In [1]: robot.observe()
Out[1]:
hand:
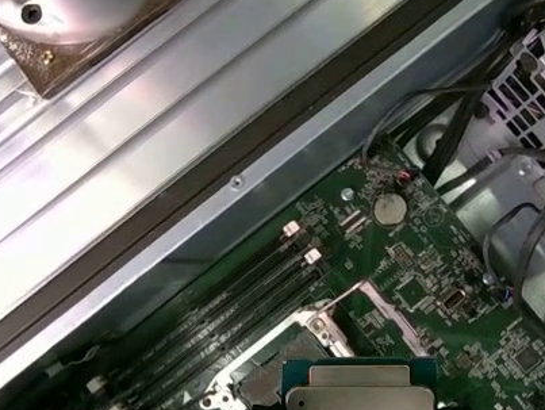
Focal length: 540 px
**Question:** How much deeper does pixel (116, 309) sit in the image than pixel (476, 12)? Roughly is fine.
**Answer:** By about 11 centimeters.

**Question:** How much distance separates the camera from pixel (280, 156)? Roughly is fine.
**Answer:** Roughly 19 centimeters.

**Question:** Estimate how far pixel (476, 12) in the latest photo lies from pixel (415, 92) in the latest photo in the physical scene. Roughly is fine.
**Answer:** Estimated: 11 centimeters.

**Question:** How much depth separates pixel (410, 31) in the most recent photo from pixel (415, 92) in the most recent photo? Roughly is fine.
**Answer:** By about 11 centimeters.

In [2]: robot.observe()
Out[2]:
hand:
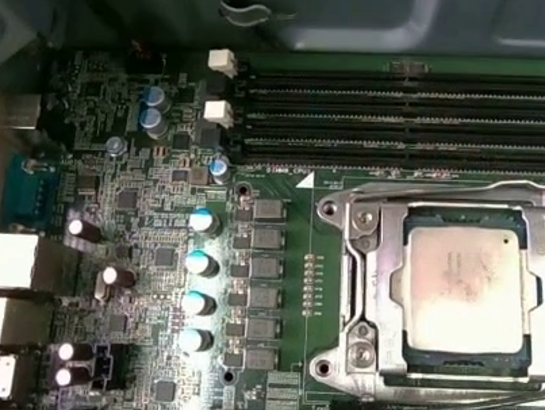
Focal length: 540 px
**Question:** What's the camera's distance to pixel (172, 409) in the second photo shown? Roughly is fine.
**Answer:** Looks like 18 centimeters.

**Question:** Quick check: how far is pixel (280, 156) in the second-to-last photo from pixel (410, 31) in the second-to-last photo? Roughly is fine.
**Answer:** Roughly 6 centimeters.

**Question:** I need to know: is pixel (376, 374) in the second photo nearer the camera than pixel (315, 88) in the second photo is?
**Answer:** Yes.

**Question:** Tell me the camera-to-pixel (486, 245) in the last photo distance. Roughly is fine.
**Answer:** Depth: 17 centimeters.

